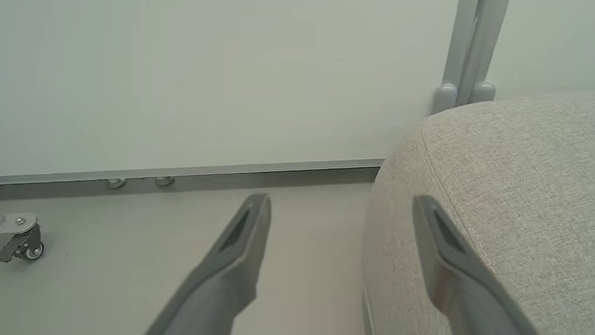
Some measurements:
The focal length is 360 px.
quick q: the point at (272,315) farther from cam than the point at (202,125)?
No.
Let me know the depth of the pale wall panel at (155,24). No need to be exact.
55 centimetres.
Can you tell how far the point at (290,110) is from the camera? No need to be exact.
64 centimetres.
The point at (460,295) or the point at (573,5): which one is farther away from the camera?
The point at (573,5).
depth of the point at (137,307)
No need to be exact.
57 centimetres.
